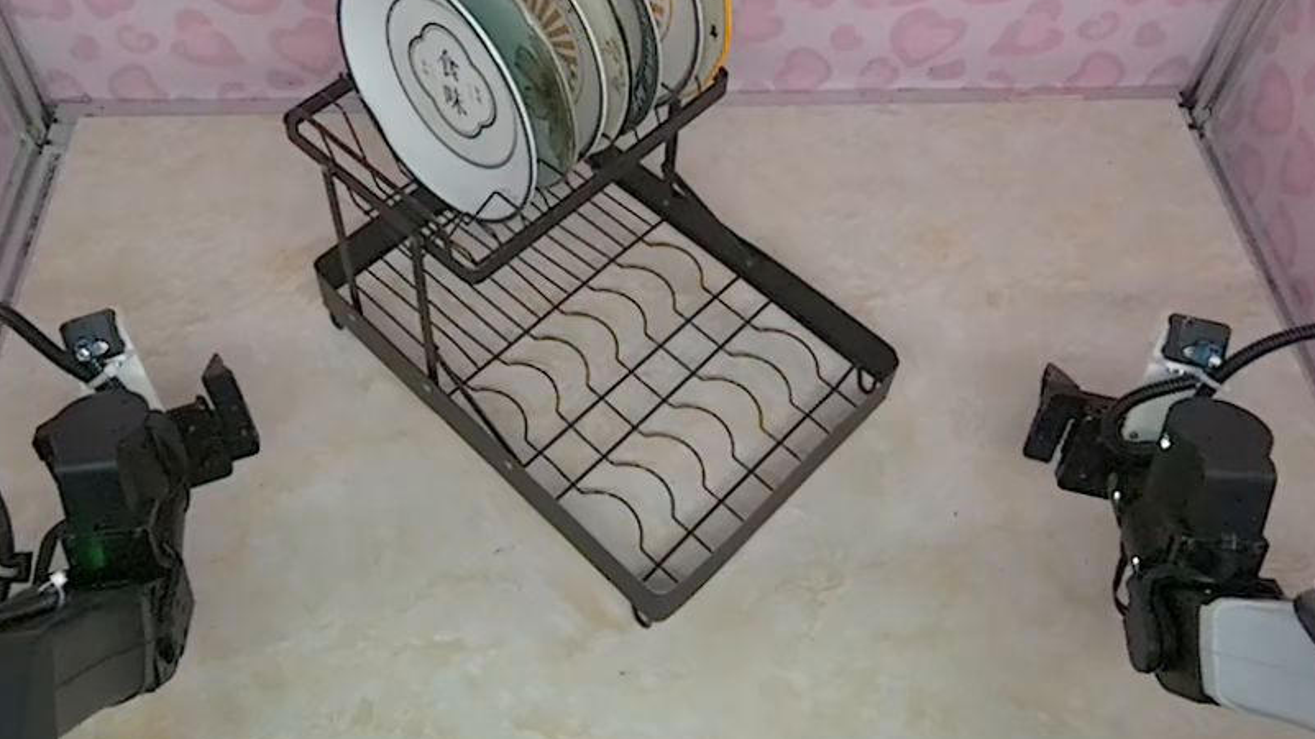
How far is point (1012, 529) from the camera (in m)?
0.945
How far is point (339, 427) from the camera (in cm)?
99.9
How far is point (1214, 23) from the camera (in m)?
1.204
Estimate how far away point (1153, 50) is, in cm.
122.5
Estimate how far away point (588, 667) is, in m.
0.879
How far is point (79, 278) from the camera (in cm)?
111.3
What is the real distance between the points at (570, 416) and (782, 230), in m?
0.288
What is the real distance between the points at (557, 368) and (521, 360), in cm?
3.2
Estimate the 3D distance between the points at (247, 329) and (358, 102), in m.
0.278
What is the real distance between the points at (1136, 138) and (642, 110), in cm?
61.5
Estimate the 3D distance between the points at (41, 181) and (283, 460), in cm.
42.8
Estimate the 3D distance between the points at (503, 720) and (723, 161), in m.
0.558
